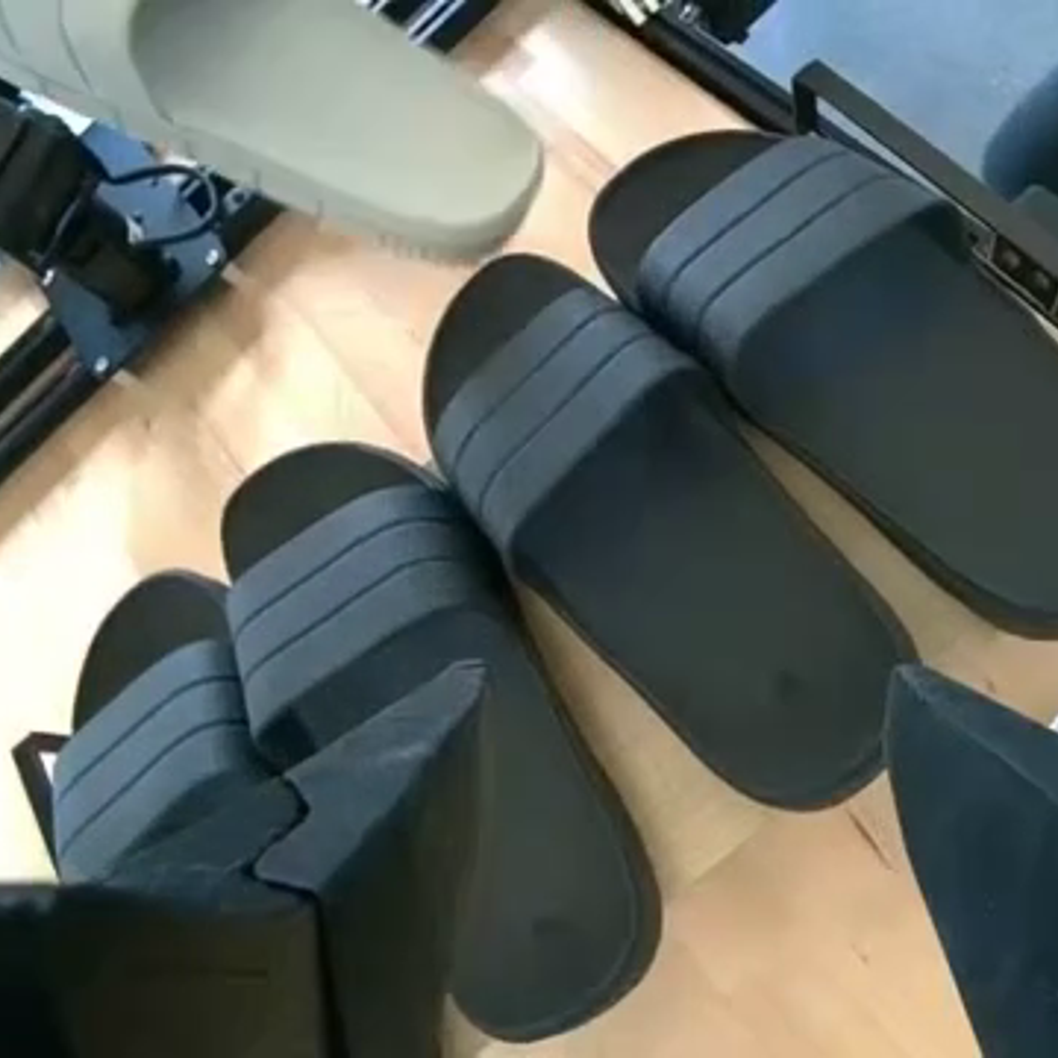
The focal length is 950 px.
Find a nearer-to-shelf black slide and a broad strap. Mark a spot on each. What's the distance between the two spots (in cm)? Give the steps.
Nearer-to-shelf black slide: at (371, 592), depth: about 32.7 cm
Broad strap: at (586, 362), depth: about 31.6 cm
Gap across the image: about 10.6 cm
Depth gap = 32.7 - 31.6 = 1.1 cm
Straight-line distance = sqrt(gap across the image^2 + depth gap^2) = sqrt(10.6^2 + 1.1^2) = 10.7 cm
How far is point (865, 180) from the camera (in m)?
0.304
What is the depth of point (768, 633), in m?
0.299
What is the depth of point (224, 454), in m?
0.631
